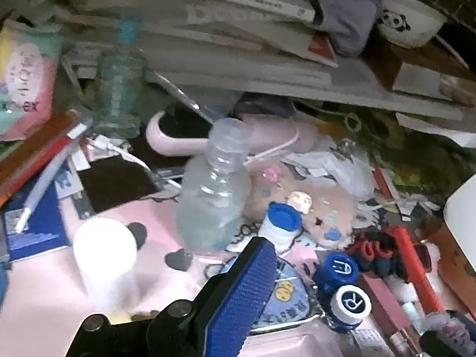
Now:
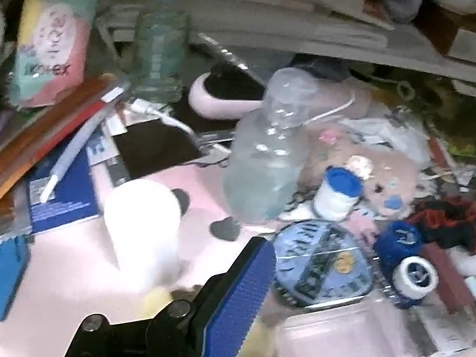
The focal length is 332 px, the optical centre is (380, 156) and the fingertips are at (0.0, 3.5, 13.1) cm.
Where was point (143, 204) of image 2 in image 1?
[108, 235]
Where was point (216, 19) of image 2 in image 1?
[171, 59]
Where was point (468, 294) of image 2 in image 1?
[405, 319]
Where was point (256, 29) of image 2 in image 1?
[207, 69]
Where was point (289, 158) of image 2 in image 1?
[231, 198]
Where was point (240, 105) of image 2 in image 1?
[191, 143]
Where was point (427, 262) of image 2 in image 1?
[361, 291]
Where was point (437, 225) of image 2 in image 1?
[372, 256]
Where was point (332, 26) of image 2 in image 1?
[279, 65]
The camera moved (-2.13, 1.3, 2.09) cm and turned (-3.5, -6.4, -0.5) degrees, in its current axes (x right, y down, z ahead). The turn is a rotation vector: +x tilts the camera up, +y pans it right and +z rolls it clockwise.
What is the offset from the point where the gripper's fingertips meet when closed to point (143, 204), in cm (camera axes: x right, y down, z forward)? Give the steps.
Match in image 1: (108, 235)
Lens distortion: too large to triangulate
Estimated depth ≈ 12.8 cm
Right of the camera ≈ -11.3 cm
Down from the camera ≈ 2.3 cm
From the fingertips = (right, down, depth) − fingertips = (-11.3, 2.3, 12.8) − (0.0, 3.5, 13.1) = (-11.3, -1.2, -0.3) cm
Between the fingers? no
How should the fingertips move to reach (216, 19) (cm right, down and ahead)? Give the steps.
Match in image 1: (171, 59)
Lens distortion: too large to triangulate
Estimated depth ≈ 25.5 cm
Right of the camera ≈ -14.7 cm
Down from the camera ≈ -12.4 cm
From the fingertips = (right, down, depth) − fingertips = (-14.7, -12.4, 25.5) − (0.0, 3.5, 13.1) = (-14.7, -15.9, 12.4) cm
Between the fingers? no
